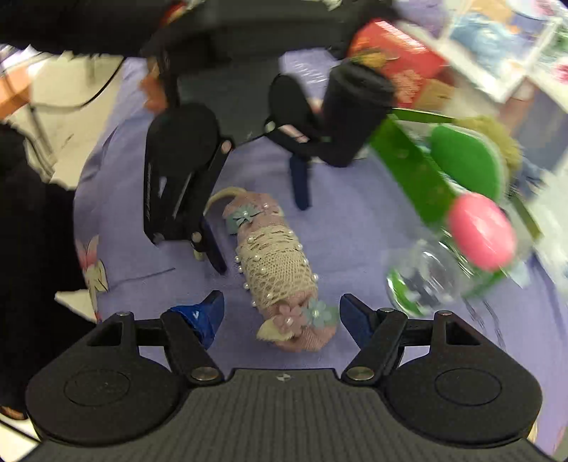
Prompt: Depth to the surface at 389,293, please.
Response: About 243 mm

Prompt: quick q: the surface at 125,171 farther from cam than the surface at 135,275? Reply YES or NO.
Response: YES

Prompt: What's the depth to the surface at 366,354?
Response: About 64 mm

